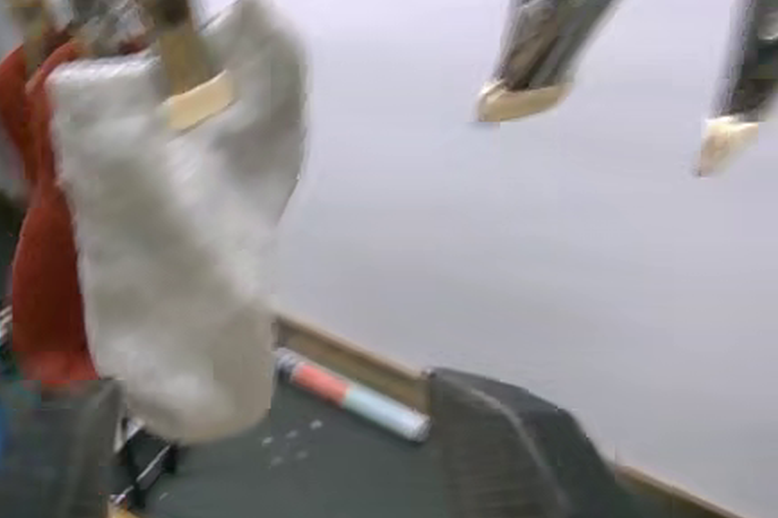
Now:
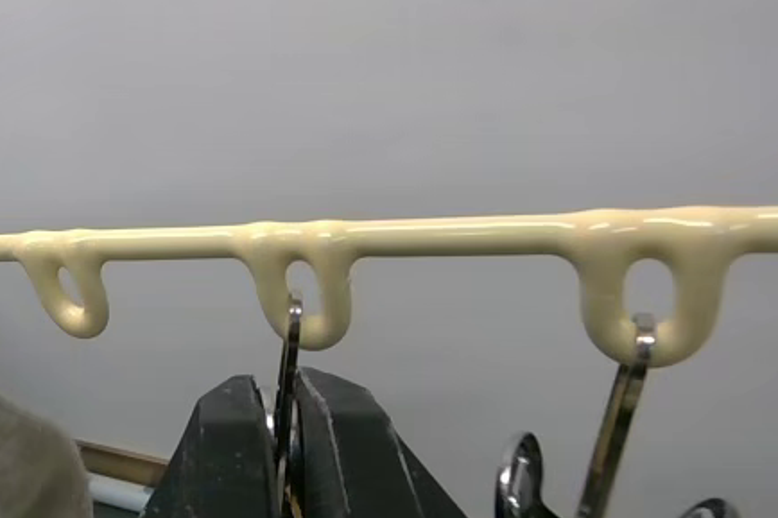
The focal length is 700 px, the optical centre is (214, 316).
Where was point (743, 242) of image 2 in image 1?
out of view
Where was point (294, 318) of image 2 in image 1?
moved
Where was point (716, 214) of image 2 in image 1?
out of view
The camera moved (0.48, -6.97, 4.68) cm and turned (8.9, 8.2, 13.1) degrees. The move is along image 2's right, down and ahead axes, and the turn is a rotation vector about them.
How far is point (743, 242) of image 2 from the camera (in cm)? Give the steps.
Same point in image 1: out of view, so can't triangulate
Depth by eye ≈ 9.0 cm
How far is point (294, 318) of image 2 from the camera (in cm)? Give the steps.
Same point in image 1: it moved, so can't triangulate
Depth by eye ≈ 10.4 cm
